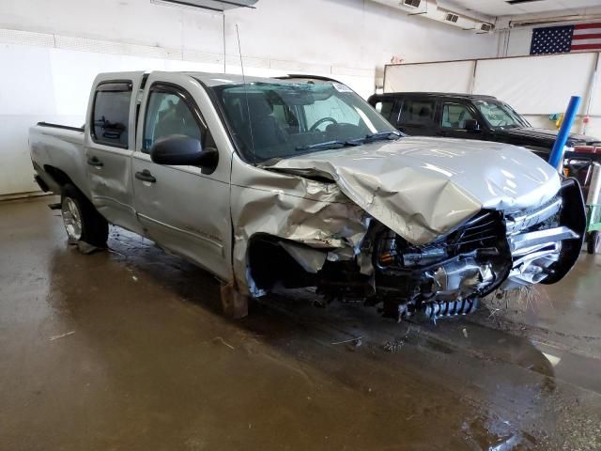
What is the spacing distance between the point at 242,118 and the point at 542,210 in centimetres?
194

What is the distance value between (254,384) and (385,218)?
49.2 inches

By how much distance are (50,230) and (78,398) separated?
151 inches

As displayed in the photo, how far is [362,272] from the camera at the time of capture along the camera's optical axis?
2.30 m

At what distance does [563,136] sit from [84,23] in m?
7.38

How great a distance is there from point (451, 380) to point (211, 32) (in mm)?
8537

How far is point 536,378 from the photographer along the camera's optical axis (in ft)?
8.57

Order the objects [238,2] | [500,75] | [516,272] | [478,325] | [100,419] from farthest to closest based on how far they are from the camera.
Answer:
1. [500,75]
2. [238,2]
3. [478,325]
4. [516,272]
5. [100,419]

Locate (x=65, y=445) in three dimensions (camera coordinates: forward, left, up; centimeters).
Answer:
(208, 112, -105)

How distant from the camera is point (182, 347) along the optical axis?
9.61 ft

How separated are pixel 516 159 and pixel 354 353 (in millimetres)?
1573

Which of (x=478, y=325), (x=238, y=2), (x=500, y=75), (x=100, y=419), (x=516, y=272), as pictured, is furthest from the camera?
(x=500, y=75)

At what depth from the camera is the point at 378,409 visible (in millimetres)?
2318

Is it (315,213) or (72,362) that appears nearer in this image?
(315,213)

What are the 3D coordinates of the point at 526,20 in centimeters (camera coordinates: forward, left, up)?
(1482, -764, 694)

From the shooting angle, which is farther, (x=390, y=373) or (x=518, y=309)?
(x=518, y=309)

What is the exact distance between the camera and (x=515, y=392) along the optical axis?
247 cm

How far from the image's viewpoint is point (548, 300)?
3.68m

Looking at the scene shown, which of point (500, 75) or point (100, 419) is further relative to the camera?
point (500, 75)

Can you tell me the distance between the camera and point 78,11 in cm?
720

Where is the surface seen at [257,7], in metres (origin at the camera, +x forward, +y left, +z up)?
(9.68, 0.94, 4.82)

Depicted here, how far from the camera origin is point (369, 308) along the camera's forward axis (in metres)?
3.51

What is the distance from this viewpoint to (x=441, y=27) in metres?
14.6
